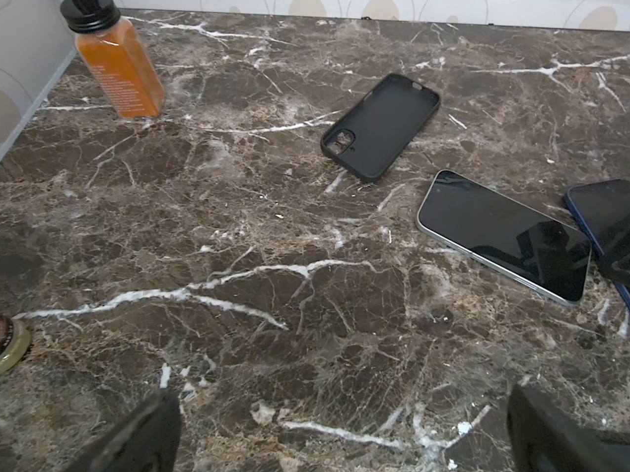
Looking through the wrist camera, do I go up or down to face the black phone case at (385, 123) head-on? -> up
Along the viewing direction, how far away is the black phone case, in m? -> approx. 0.37 m
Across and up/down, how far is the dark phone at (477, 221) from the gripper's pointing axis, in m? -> right: 0.12 m, down: 0.05 m
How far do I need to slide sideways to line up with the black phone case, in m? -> right: 0.05 m
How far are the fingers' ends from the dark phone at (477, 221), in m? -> approx. 0.24 m
